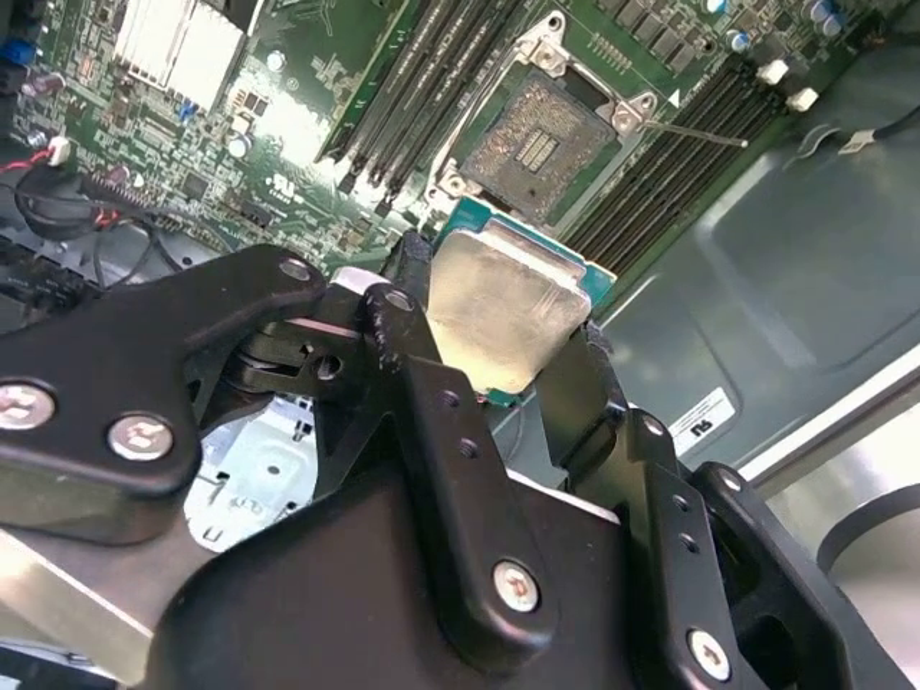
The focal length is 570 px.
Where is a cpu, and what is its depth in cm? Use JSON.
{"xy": [506, 305], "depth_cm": 14.4}
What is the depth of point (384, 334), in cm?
9.9
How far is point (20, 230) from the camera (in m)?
0.284
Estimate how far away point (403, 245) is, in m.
0.141
